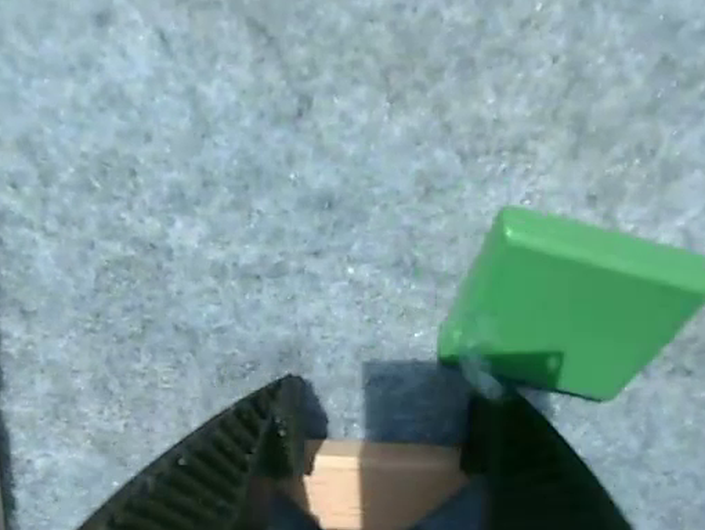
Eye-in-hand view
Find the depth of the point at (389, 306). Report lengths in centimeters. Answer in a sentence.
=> The distance between the camera and the point at (389, 306) comes out to 12.2 centimetres.
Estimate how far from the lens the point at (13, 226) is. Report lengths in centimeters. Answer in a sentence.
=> The point at (13, 226) has a depth from the camera of 11.8 centimetres.
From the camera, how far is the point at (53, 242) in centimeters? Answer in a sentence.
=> The point at (53, 242) lies at roughly 11.8 centimetres from the camera.
